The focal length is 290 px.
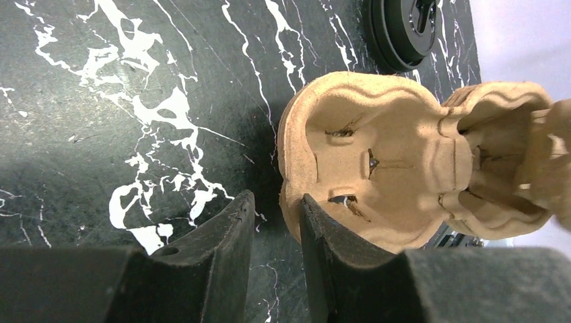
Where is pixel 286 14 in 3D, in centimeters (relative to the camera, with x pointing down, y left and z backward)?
(-10.4, -0.4, -20.1)

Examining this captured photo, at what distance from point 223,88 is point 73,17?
7.5 centimetres

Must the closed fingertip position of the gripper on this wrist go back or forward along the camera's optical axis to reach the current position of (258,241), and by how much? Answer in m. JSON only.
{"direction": "forward", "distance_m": 0.036}

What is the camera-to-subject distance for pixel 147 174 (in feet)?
0.469

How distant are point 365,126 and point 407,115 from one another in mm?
28

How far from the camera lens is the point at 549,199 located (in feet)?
0.456

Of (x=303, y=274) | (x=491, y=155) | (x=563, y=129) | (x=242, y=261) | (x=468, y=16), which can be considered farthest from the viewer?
(x=468, y=16)

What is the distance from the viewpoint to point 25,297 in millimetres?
30

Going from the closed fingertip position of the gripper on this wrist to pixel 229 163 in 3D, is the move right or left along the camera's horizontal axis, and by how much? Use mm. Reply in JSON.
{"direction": "left", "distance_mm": 27}

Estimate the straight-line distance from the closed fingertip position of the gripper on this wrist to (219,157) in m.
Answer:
0.044

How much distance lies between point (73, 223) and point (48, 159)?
0.094 ft

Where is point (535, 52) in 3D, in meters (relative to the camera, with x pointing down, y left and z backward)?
(-0.171, -0.388, -0.437)

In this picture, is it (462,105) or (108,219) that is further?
(462,105)

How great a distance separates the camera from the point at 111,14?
0.133 m

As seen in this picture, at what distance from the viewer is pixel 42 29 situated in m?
0.117

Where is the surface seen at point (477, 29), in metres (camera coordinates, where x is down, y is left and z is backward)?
(-0.220, -0.322, -0.469)

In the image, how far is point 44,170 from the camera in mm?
117

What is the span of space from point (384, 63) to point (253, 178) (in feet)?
0.597

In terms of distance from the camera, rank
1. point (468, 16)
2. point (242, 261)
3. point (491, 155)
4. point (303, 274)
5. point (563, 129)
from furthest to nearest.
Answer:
point (468, 16) > point (303, 274) > point (491, 155) > point (563, 129) > point (242, 261)

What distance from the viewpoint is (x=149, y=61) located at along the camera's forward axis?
0.143m

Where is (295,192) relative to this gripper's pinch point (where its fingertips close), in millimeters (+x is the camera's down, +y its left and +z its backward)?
(-3, -10, -1)

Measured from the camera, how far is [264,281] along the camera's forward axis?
18.8cm

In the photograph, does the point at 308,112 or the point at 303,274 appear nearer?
the point at 308,112

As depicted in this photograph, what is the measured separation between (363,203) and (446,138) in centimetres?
6.7

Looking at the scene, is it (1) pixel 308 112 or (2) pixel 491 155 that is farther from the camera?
(2) pixel 491 155

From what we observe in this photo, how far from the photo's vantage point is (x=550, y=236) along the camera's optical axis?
530 mm

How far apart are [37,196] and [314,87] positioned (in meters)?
0.132
